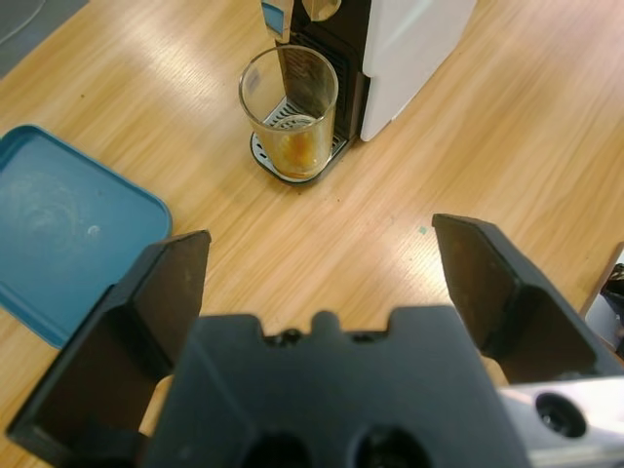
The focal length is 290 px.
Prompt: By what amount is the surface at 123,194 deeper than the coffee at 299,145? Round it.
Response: 8 centimeters

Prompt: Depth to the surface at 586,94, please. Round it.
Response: 33 centimeters

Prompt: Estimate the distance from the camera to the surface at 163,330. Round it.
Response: 8 centimeters

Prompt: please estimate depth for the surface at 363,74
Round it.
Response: 22 centimeters

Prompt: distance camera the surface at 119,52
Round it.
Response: 35 centimeters

